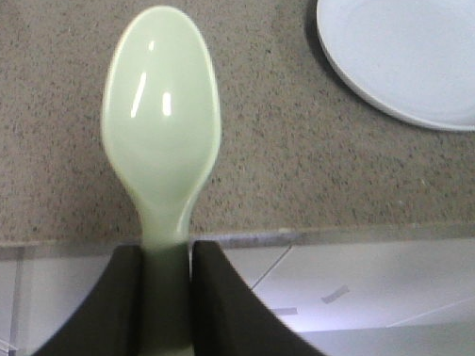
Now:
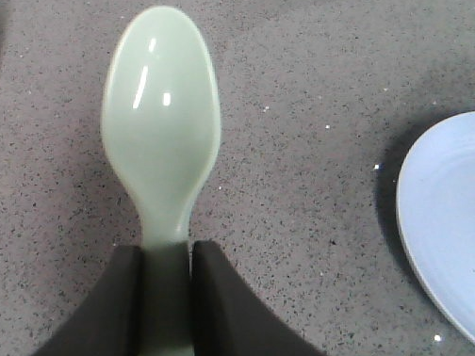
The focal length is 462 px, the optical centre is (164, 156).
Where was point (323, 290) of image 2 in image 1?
[258, 80]
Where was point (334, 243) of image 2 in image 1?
[268, 51]
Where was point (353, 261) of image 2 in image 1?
[283, 62]
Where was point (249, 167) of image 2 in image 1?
[203, 2]
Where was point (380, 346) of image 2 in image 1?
[300, 114]
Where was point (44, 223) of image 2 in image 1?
[37, 37]
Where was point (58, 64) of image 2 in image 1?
out of view
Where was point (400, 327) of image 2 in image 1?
[317, 102]
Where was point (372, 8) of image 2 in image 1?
out of view
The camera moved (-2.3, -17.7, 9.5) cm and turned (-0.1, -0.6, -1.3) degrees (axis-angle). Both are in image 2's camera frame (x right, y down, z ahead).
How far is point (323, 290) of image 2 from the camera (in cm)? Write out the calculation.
Match in image 1: (258, 80)
Lens distortion: small
Without the rotation = (258, 80) rotated by (0.1, 0.6, 1.3) degrees = (265, 81)
Disparity in y = 81 - 290 = -209 px
Pixels from centre = 81 - 156 = -75 px
Depth = (focal length * move down - pixels from centre * move ahead) / disparity = (462 * (-17.7) - (-75) * 9.5) / (-209) = (-8177.4 - (-712.5)) / (-209) = -7464.9 / (-209) = 35.7 cm
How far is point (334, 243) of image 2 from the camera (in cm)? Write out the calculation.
Match in image 1: (268, 51)
Lens distortion: small
Without the rotation = (268, 51) rotated by (0.1, 0.6, 1.3) degrees = (276, 52)
Disparity in y = 52 - 243 = -191 px
Pixels from centre = 52 - 156 = -104 px
Depth = (focal length * move down - pixels from centre * move ahead) / disparity = (462 * (-17.7) - (-104) * 9.5) / (-191) = (-8177.4 - (-988)) / (-191) = -7189.4 / (-191) = 37.6 cm
